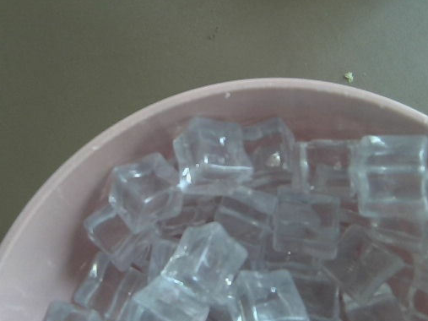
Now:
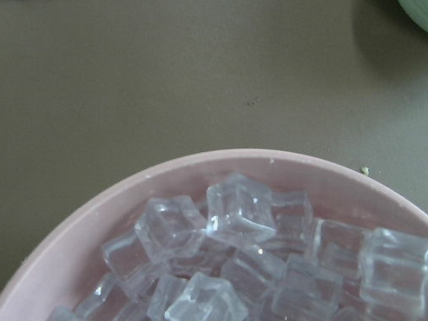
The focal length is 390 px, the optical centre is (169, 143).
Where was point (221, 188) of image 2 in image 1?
[186, 137]
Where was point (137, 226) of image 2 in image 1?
[111, 199]
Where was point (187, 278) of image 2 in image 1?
[180, 236]
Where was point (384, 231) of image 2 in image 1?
[372, 139]
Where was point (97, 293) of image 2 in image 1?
[93, 275]
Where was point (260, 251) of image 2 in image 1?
[249, 191]
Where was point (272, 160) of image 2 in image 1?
[227, 93]
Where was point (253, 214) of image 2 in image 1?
[225, 157]
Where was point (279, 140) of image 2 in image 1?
[251, 68]
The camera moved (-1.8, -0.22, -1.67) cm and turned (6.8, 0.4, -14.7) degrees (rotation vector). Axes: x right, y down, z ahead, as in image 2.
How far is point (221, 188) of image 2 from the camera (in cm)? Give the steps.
Match in image 1: (186, 137)
Lens distortion: small
Corrected for the turn = (186, 137) rotated by (-6.8, -0.4, 14.7) degrees = (178, 187)
Parallax in x = 178 - 221 = -43 px
Pixels from centre = 178 - 169 = 9 px
Depth = (focal length * move right - pixels from centre * move ahead) / parallax = (390 * (-1.8) - 9 * (-1.67)) / (-43) = (-702 - (-15.03)) / (-43) = -686.97 / (-43) = 16.0 cm
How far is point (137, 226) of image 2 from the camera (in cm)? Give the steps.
Match in image 1: (111, 199)
Lens distortion: small
Corrected for the turn = (111, 199) rotated by (-6.8, -0.4, 14.7) degrees = (88, 229)
Parallax in x = 88 - 137 = -49 px
Pixels from centre = 88 - 169 = -81 px
Depth = (focal length * move right - pixels from centre * move ahead) / parallax = (390 * (-1.8) - (-81) * (-1.67)) / (-49) = (-702 - 135.27) / (-49) = -837.27 / (-49) = 17.1 cm
